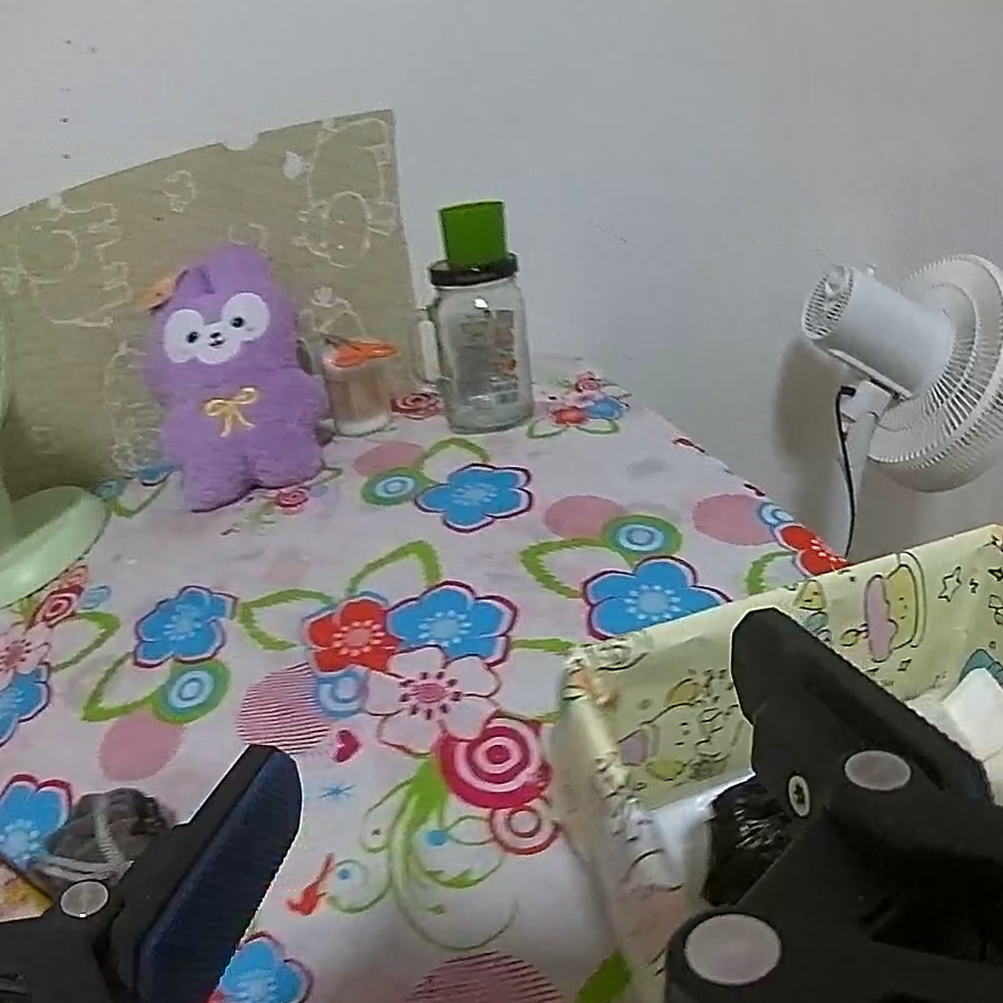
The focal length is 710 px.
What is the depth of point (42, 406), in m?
0.518
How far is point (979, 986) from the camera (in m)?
0.040
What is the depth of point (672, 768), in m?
0.244
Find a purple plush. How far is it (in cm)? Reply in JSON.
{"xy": [224, 374], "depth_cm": 48.4}
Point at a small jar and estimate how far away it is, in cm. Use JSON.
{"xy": [479, 312], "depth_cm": 52.1}
